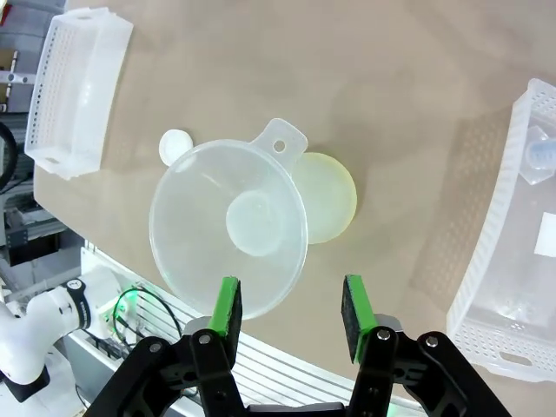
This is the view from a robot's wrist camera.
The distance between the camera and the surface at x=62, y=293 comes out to 57.9 centimeters.
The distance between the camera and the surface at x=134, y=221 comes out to 48.2 centimeters.
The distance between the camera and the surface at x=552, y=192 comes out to 26.7 centimeters.
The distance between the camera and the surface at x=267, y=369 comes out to 60.8 centimeters.
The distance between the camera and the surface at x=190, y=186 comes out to 19.0 centimeters.
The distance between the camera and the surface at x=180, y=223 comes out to 19.3 centimeters.
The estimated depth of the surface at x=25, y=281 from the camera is 232.1 centimeters.
